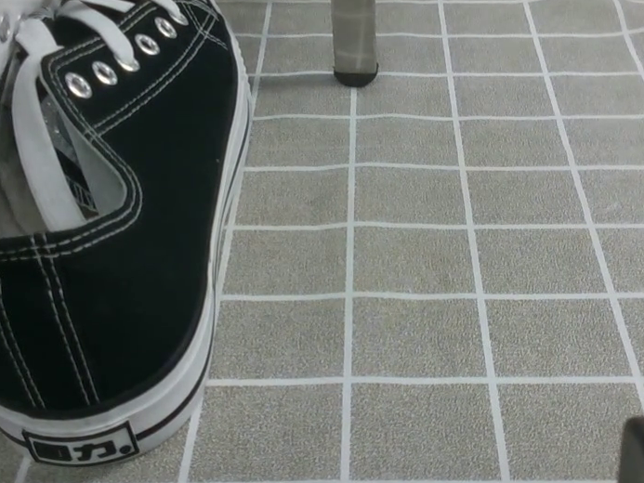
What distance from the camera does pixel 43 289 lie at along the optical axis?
0.693 ft

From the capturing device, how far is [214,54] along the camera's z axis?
363mm

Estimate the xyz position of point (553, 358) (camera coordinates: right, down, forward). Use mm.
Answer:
(77, 39, 277)

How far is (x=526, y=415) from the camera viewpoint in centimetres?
26.0

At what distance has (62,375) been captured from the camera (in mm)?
226

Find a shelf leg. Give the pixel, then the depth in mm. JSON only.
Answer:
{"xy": [353, 10], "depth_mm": 387}

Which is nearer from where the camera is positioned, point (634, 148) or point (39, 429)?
point (39, 429)

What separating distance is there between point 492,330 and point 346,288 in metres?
0.06

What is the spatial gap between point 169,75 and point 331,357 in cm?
12.8

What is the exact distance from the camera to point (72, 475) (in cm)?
25.3

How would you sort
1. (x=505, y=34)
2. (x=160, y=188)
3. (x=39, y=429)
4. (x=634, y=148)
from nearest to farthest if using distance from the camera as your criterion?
(x=39, y=429) < (x=160, y=188) < (x=634, y=148) < (x=505, y=34)

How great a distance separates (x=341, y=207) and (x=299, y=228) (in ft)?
0.07

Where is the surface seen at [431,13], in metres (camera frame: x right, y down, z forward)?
(0.060, -0.125, 0.466)

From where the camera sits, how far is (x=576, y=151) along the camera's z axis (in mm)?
365

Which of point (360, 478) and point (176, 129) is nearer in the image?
point (360, 478)

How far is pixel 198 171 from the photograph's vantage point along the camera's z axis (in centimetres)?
30.2

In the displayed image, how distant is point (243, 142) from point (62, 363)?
17.4 cm

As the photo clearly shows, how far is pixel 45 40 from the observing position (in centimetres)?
30.1
